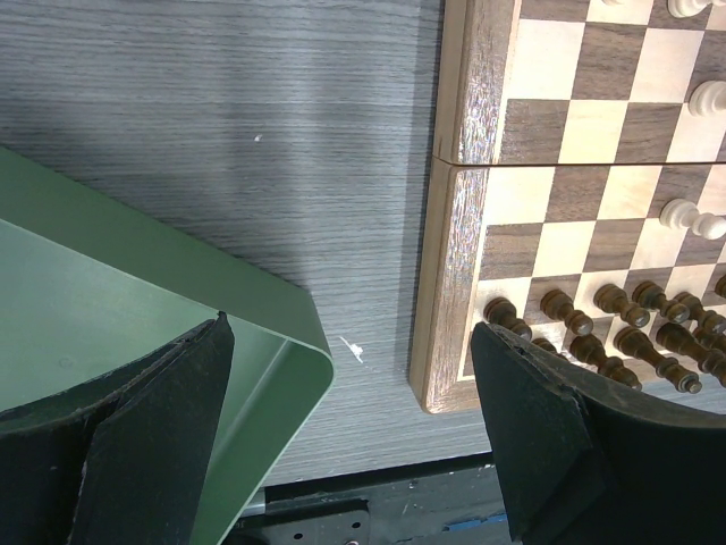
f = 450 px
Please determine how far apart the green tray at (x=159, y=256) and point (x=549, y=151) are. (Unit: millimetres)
Roughly 173 mm in a straight line.
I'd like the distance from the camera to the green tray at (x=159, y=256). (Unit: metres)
Somewhere near 0.170 m.
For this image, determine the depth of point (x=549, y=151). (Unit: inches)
Estimated at 7.9 in.
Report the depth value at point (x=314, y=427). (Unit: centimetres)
It's roughly 27.4 cm from the lens.
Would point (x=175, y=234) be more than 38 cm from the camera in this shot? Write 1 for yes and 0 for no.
0
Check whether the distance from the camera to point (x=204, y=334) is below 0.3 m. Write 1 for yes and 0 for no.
1
